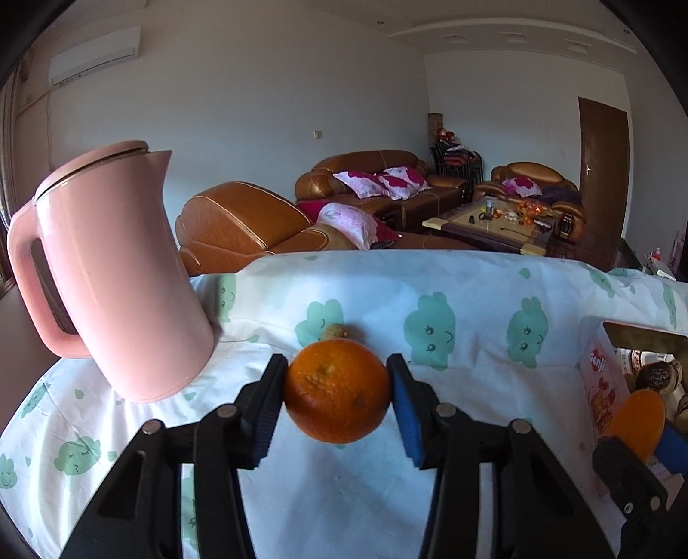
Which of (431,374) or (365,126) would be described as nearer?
(431,374)

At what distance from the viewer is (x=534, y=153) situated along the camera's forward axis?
2644mm

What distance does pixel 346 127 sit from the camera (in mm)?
2570

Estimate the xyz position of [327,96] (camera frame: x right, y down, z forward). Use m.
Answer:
(-0.096, -2.137, 2.260)

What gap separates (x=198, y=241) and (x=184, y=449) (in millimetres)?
1518

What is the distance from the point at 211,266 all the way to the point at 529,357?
4.780 feet

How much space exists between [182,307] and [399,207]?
2.13 metres

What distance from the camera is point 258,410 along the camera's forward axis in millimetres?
77

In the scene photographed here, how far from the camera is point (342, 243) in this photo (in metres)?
1.02

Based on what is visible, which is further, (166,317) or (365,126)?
(365,126)

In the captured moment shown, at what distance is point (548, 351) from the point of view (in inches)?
7.00

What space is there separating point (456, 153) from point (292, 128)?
2.44 meters

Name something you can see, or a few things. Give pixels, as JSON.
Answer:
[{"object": "tall pink kettle", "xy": [108, 275]}, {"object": "small brown fruit", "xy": [336, 331]}]

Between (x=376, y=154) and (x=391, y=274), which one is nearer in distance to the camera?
(x=391, y=274)

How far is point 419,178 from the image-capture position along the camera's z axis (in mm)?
2768

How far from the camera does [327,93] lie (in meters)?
2.24

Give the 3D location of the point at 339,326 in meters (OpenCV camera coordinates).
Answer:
(0.003, 0.027, 0.223)

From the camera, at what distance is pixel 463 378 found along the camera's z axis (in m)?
0.18
